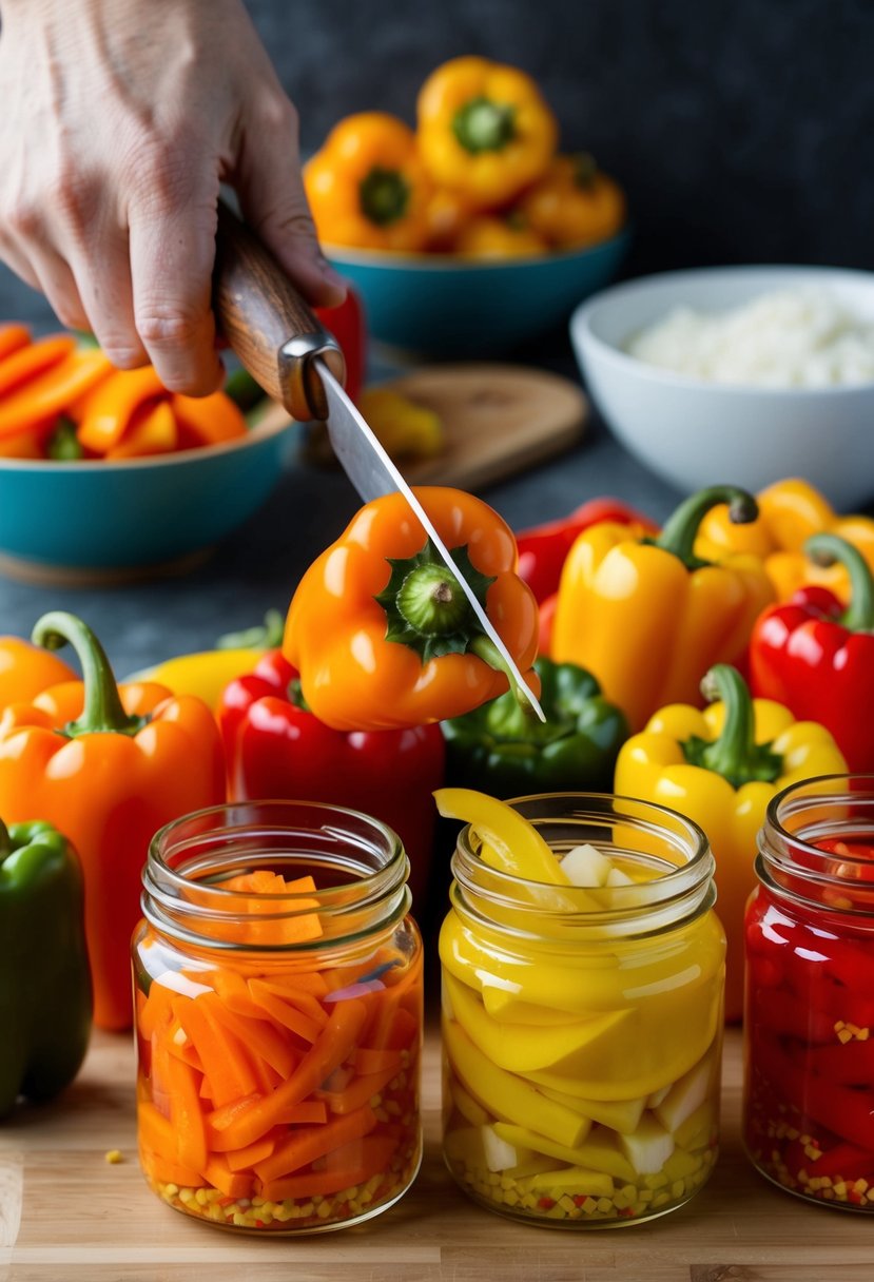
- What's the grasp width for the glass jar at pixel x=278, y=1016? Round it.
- 8 cm
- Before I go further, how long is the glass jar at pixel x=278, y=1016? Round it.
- 13 cm
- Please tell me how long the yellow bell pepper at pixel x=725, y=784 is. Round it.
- 12 cm
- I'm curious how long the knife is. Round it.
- 20 cm
